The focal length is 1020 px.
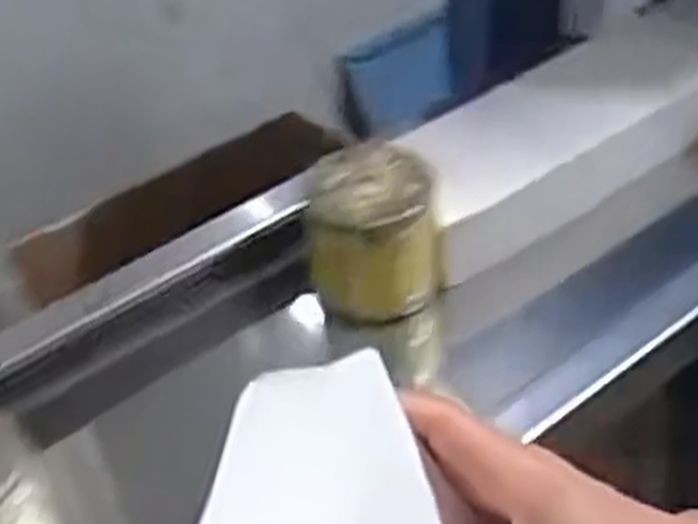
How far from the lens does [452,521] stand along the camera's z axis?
0.399 m

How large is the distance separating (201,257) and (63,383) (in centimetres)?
13.7

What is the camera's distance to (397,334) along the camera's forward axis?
2.471 feet

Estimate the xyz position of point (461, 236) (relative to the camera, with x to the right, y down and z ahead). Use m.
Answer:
(0.080, -0.018, 0.731)

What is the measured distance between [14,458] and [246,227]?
0.819 feet

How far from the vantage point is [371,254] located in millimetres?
705

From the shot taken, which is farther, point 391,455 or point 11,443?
point 11,443

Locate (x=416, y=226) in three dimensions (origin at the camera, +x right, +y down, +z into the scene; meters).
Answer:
(0.046, -0.025, 0.704)

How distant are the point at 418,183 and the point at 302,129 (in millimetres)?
383

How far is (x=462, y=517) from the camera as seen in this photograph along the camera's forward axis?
0.402 meters

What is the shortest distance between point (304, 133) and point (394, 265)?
15.22 inches

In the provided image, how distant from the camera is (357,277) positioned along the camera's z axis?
71.4 centimetres

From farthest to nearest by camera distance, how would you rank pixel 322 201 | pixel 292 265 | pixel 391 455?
pixel 292 265, pixel 322 201, pixel 391 455

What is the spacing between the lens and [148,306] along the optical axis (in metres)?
0.758

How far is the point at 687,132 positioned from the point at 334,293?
0.328 meters

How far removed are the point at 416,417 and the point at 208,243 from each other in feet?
1.306

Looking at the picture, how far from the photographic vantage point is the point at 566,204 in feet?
2.537

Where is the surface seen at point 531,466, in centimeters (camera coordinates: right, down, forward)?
(6.9, 7.7, 39.0)

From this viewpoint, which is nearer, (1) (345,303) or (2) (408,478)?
(2) (408,478)

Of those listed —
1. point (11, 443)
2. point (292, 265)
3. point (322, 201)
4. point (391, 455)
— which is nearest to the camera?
point (391, 455)

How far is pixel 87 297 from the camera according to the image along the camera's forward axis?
2.468ft

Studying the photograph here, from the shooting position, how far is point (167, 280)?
0.754 m

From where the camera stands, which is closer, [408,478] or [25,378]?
[408,478]
